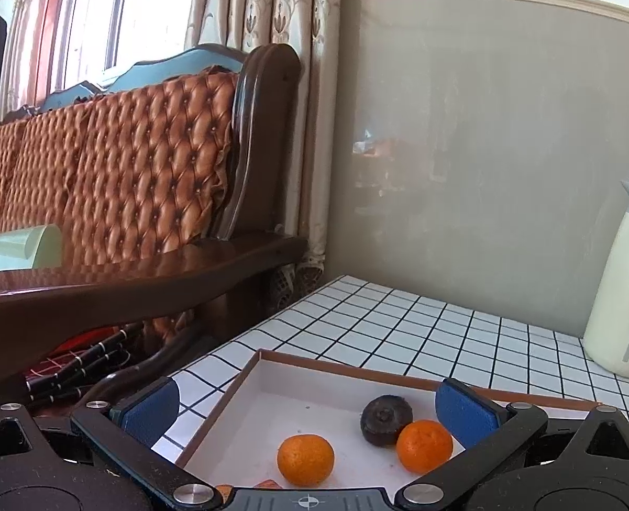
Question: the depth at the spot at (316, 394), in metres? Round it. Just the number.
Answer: 0.33

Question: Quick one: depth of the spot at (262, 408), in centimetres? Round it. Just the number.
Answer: 32

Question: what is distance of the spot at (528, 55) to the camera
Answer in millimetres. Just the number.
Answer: 509

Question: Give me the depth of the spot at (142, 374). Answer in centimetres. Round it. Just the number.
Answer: 47

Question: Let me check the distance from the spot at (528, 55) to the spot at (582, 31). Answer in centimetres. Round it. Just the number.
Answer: 11

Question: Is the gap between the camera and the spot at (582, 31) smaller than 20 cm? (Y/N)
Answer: N

